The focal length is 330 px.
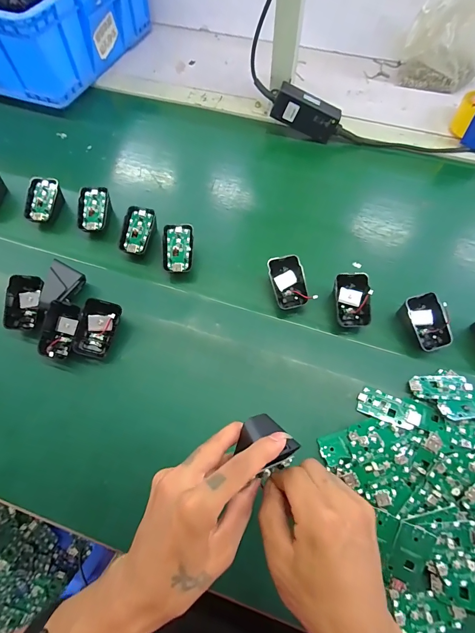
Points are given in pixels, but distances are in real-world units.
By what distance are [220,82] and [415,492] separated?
31.59 inches

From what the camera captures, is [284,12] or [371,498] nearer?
[371,498]

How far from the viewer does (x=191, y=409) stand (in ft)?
1.313

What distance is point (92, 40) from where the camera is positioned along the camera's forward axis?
646 millimetres

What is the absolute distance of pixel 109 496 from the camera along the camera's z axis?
0.358 meters

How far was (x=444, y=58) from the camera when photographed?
0.616 meters

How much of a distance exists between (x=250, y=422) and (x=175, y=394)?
15.3cm

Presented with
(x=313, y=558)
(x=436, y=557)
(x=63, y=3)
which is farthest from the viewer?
(x=63, y=3)

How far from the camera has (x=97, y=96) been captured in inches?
27.99

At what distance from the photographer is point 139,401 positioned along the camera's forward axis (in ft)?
1.305

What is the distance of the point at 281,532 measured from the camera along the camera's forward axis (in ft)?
0.784

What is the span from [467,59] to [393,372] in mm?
659

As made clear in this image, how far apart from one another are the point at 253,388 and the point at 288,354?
0.061m

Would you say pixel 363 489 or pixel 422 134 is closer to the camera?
pixel 363 489

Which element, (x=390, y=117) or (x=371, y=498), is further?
(x=390, y=117)

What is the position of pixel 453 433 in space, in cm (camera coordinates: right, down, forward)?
(23.2, 12.6, 35.3)

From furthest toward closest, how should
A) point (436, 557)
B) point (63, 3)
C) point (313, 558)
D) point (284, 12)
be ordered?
point (63, 3) → point (284, 12) → point (436, 557) → point (313, 558)

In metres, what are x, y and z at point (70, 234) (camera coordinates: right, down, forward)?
(-0.264, -0.131, 0.522)

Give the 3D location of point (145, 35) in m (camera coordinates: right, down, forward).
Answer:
(-0.223, -0.683, 0.798)

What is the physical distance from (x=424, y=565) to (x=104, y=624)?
284 mm

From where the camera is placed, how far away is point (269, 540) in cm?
23.9

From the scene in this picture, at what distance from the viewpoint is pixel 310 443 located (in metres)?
0.371

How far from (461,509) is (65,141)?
803 millimetres
